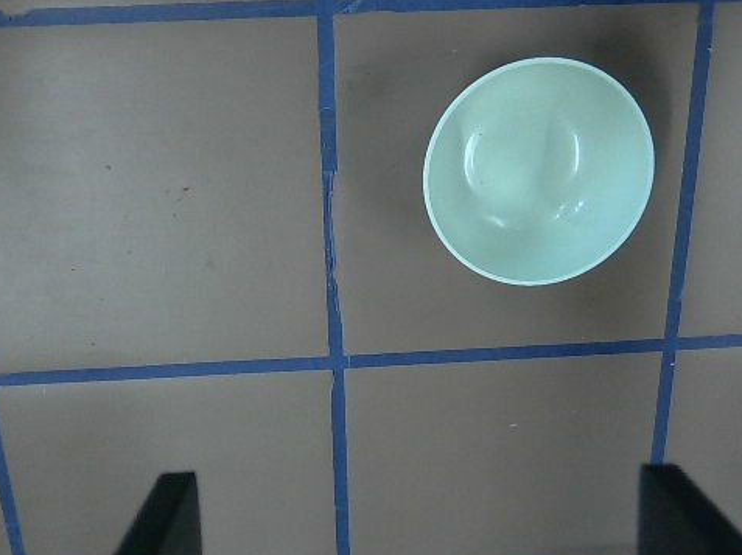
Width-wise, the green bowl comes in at 137 mm.
